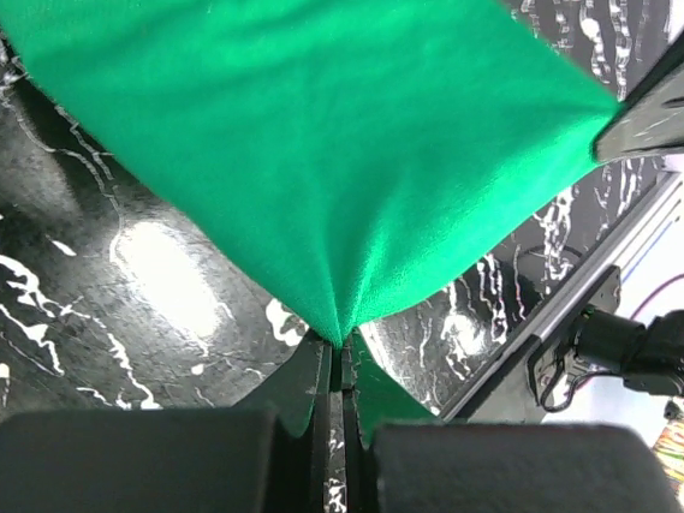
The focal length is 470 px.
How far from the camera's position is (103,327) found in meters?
0.225

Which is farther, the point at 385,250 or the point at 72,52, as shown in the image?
the point at 72,52

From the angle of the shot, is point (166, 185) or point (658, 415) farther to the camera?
point (658, 415)

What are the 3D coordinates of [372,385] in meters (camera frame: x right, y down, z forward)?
(0.006, 0.025, 0.092)

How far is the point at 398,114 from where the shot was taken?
0.675 feet

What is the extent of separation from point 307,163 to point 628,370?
1.502ft

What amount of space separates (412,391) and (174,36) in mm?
310

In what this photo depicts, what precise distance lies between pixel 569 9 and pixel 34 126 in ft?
1.375

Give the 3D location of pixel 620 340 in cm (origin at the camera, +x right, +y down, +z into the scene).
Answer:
(30.1, 9.1, 49.7)

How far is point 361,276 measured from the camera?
0.146 meters

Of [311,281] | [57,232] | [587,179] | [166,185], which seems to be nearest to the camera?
[311,281]

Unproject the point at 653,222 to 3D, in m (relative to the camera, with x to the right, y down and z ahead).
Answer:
(0.434, -0.047, 0.647)

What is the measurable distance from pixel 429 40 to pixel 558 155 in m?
0.082

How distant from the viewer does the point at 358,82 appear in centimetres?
21.2

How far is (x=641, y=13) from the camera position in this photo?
0.490 meters

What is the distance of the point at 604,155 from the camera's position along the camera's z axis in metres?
0.236

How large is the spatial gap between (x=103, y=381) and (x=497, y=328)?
13.72 inches

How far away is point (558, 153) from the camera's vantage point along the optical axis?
21.3 cm

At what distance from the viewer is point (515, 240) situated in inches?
17.16

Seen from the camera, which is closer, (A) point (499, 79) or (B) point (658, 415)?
(A) point (499, 79)

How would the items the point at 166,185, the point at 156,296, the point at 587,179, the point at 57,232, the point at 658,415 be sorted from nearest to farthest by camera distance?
the point at 166,185 < the point at 57,232 < the point at 156,296 < the point at 587,179 < the point at 658,415

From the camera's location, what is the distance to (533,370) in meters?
0.504

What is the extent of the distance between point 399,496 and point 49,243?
21.8 cm
